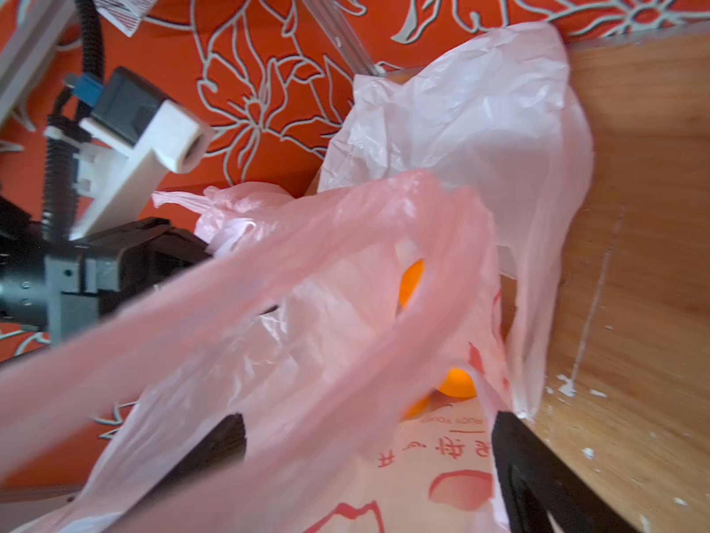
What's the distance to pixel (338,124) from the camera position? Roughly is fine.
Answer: 29 in.
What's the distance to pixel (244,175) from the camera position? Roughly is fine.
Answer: 25 in.
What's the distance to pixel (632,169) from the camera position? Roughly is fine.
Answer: 11 in.
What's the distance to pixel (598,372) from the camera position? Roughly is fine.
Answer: 9 in.
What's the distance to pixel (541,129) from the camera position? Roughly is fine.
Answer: 12 in.
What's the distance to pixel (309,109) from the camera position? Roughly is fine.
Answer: 26 in.
